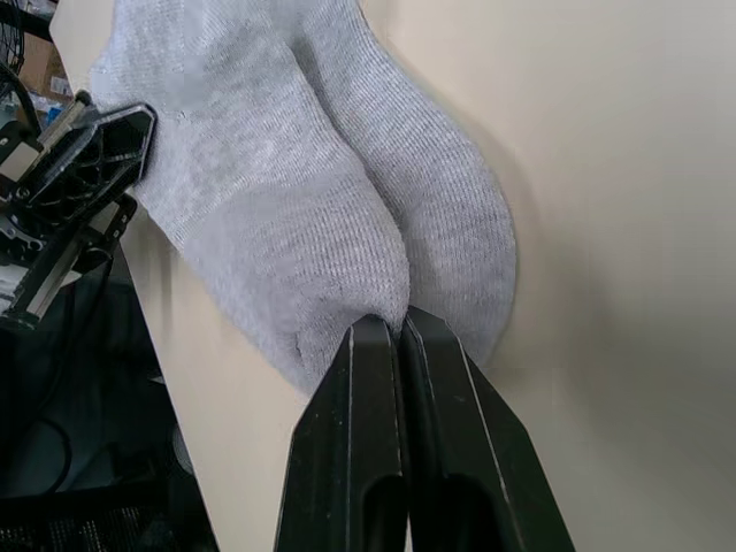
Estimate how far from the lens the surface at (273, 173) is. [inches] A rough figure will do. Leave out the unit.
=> 5
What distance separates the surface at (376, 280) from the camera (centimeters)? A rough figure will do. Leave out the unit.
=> 9
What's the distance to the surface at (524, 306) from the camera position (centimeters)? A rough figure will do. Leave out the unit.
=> 11
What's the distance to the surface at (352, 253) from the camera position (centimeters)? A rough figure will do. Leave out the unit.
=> 10
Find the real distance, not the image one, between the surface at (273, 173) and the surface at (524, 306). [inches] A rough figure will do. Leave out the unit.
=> 3
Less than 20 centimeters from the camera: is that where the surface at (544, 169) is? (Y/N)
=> Y.
